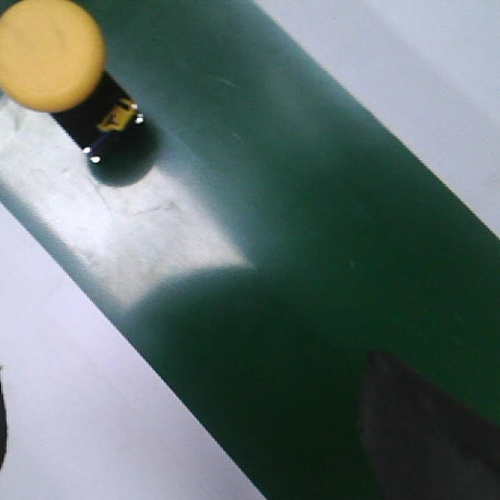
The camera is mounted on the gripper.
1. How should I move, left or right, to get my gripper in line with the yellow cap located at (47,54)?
left
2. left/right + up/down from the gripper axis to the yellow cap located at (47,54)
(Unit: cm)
3.6 cm to the left, then 6.9 cm up
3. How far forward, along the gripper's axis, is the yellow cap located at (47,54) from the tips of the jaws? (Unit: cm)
approx. 4.2 cm
